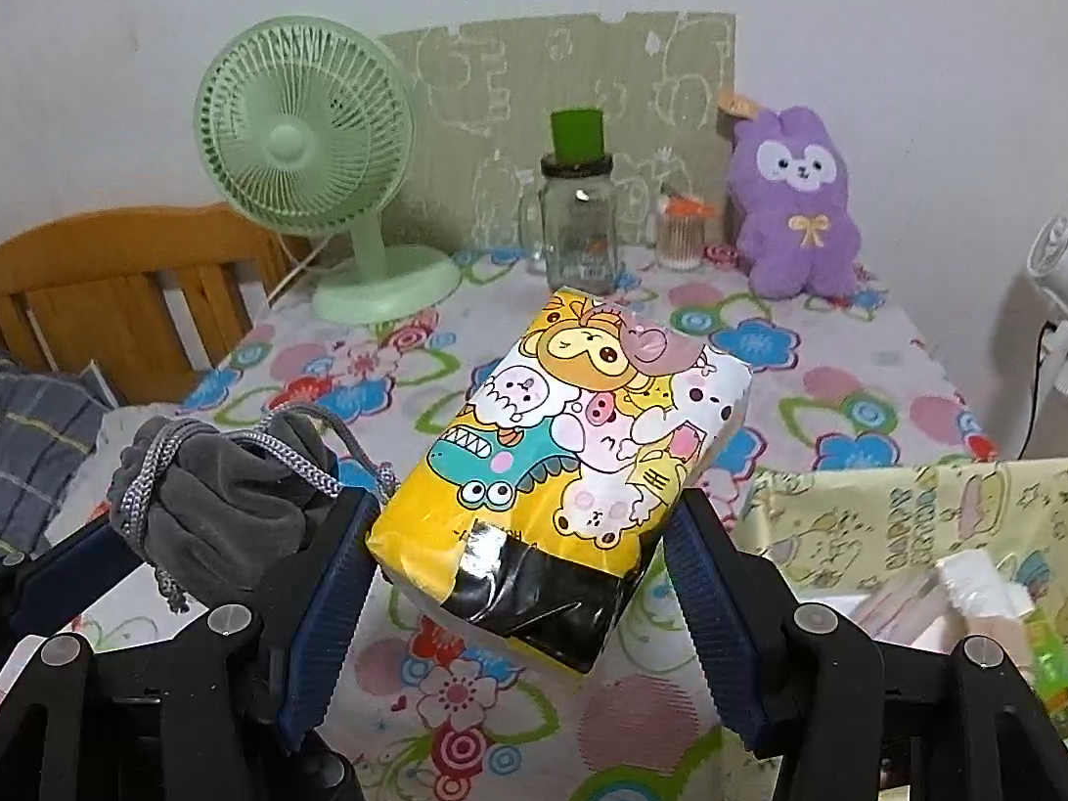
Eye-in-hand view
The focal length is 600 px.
If the purple plush toy and the yellow cartoon-print tissue pack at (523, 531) got mixed up and traded places, where would the yellow cartoon-print tissue pack sit relative to the purple plush toy afterward, right or left?
Answer: right
If a robot planned a grasp for the yellow cartoon-print tissue pack assuming it was the size of the purple plush toy, would it underestimate or overestimate the object's width?
Answer: overestimate
Scanned at equal distance, which of the yellow cartoon-print tissue pack or the purple plush toy would fill fewer pixels of a time-of-flight sensor's image?
Answer: the yellow cartoon-print tissue pack
Would a robot be mistaken if it reported that the yellow cartoon-print tissue pack appears left of the purple plush toy in the camera image?
Answer: no
